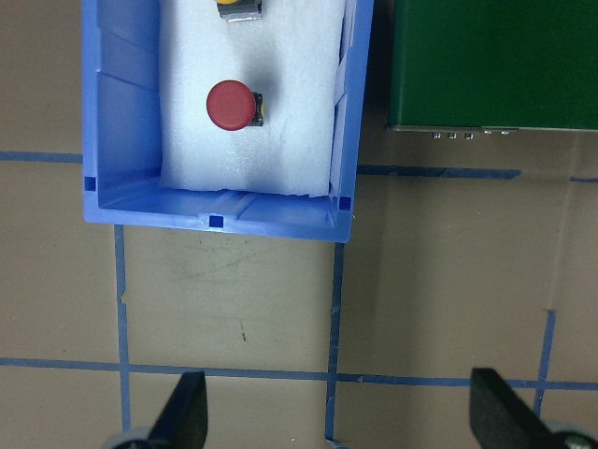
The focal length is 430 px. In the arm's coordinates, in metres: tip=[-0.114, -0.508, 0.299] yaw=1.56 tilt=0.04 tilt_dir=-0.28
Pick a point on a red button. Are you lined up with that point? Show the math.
Red button: pixel (230, 104)
Where the gripper would land: (318, 236)
Gap right in the image ≈ -0.068 m
Gap up in the image ≈ 0.125 m
Image right, in the arm's axes = (cos(yaw), sin(yaw)) = (cos(1.56), sin(1.56)) = (0.011, 1.000)
Image up, in the arm's axes = (-sin(yaw), cos(yaw)) = (-1.000, 0.011)
Move = gap right × image right + gap up × image up = -0.068 × (0.011, 1.000) + 0.125 × (-1.000, 0.011) = (-0.126, -0.067) m
New position = tip + move = (-0.114, -0.508) + (-0.126, -0.067) = (-0.240, -0.575) m
Length of the move = √((-0.126)² + (-0.067)²) = 0.143 m
Lined up (within 0.02 m)? 0.143 ≥ 0.02, so no
